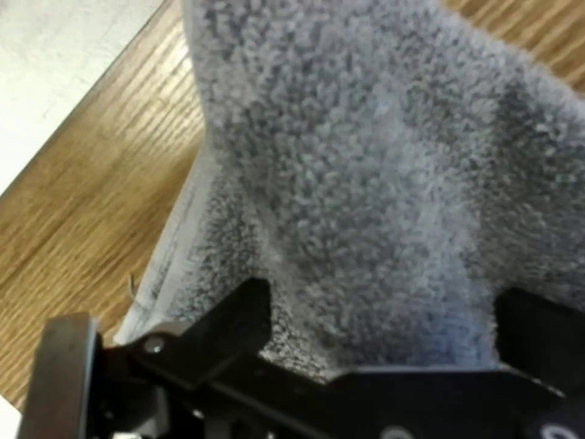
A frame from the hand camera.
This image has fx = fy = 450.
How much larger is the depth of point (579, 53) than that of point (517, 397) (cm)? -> roughly 4.5 centimeters
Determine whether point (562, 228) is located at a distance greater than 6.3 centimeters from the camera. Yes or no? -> yes
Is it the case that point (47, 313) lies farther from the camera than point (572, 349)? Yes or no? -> yes
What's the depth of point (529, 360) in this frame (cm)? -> roughly 12.1 centimeters
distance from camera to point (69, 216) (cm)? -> roughly 16.7 centimeters
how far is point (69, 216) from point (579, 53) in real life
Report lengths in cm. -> roughly 17.5 centimeters
